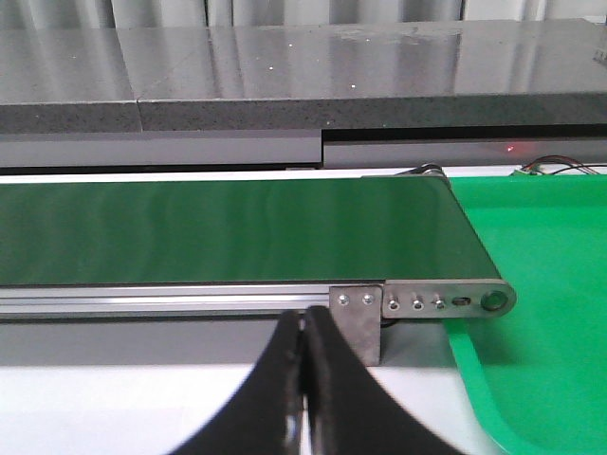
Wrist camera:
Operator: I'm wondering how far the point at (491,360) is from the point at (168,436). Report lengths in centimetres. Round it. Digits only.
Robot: 22
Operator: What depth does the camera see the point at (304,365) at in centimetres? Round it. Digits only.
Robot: 9
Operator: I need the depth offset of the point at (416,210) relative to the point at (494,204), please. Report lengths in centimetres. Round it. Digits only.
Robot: -13
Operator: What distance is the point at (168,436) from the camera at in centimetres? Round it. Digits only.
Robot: 28
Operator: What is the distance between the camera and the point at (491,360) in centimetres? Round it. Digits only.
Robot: 32
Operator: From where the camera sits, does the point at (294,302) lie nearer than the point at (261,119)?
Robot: Yes.
